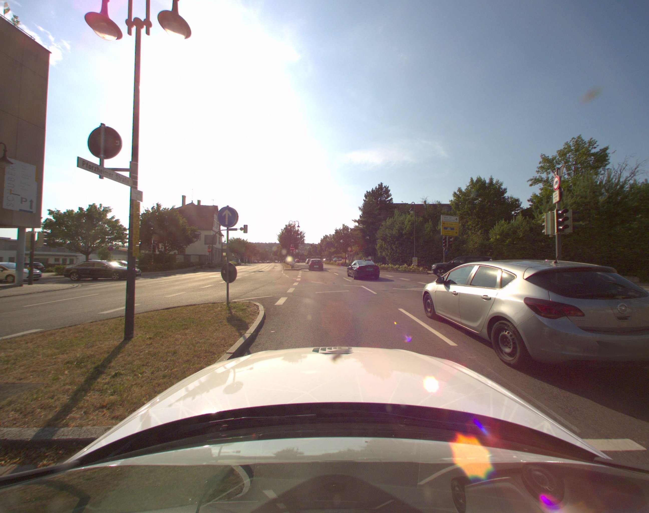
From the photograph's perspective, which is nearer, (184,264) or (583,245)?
(583,245)

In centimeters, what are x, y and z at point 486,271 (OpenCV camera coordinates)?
(269, 28, 415)

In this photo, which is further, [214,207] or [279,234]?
[214,207]

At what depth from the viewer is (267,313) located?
6.70 metres

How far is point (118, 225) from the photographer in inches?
1168

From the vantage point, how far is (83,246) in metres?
27.1

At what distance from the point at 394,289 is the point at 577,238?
15.2 meters

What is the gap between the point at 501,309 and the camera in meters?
3.43

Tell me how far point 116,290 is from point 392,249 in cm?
2645

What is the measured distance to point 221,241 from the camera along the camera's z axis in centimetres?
5517

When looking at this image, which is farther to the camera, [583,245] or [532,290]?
[583,245]

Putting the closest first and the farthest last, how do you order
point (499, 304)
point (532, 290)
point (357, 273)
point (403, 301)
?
point (532, 290)
point (499, 304)
point (403, 301)
point (357, 273)

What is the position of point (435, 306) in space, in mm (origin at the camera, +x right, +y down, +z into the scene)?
(2523, 1207, 5749)

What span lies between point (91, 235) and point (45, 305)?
901 inches

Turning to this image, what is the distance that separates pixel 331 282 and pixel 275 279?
4965 millimetres

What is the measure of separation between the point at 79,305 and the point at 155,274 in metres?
19.8

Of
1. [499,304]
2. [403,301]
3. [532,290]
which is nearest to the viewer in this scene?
[532,290]

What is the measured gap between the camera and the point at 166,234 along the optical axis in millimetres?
31714

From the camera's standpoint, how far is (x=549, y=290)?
9.74ft

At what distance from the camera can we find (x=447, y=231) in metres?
21.7

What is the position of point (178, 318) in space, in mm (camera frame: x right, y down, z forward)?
(-3569, 1492, 5743)

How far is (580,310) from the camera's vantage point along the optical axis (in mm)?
2592

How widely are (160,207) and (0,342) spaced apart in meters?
35.9
